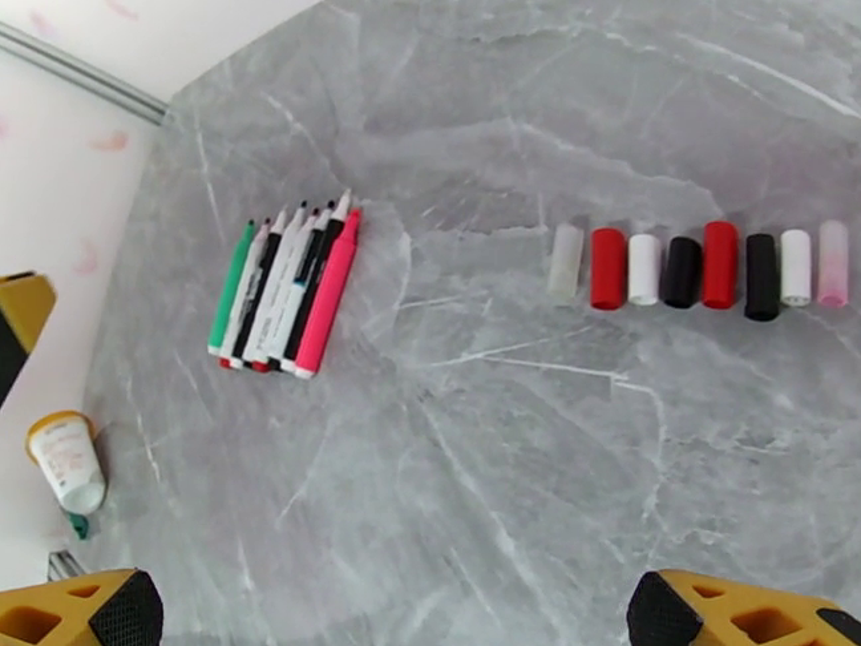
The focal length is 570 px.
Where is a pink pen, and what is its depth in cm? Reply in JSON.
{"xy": [335, 277], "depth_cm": 38.8}
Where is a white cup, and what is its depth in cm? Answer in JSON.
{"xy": [61, 437], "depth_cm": 57.4}
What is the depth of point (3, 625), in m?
0.061
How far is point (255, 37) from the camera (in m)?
0.636
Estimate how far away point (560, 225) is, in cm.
28.0
